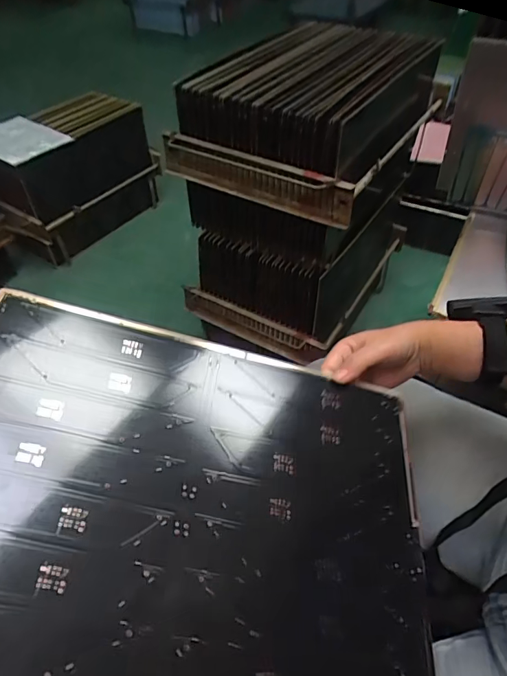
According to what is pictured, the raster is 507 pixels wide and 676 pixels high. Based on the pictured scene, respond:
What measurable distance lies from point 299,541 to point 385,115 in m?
0.899

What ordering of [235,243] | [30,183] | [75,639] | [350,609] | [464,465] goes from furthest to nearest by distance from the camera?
1. [30,183]
2. [235,243]
3. [464,465]
4. [350,609]
5. [75,639]

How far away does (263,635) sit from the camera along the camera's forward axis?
29.8 cm

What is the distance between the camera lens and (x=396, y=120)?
105.7 cm

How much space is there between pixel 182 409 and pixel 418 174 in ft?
3.986

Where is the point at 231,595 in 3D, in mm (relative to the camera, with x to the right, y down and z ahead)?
(-14, 172, 306)

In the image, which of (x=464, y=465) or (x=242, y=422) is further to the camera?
(x=464, y=465)

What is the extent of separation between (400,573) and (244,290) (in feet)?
2.553

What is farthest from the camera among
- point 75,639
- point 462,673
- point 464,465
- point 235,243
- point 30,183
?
point 30,183

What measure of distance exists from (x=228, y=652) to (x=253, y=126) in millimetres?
795

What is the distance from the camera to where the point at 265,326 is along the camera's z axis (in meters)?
1.080

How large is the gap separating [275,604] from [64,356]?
0.245m

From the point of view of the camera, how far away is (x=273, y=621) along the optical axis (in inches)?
12.03

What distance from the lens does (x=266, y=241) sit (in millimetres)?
986

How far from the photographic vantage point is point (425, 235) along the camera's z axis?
149.5 cm

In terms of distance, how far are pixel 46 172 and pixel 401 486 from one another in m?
1.345

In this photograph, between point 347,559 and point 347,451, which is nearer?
point 347,559

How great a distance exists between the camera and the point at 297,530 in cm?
34.7

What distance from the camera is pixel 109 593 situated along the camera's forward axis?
0.938 feet

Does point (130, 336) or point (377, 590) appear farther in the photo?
point (130, 336)

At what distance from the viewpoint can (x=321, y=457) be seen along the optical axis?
39.2 cm

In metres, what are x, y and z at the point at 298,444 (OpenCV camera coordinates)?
(0.039, 0.092, 0.393)

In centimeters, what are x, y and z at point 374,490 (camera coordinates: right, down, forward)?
(10.2, 12.8, 38.6)
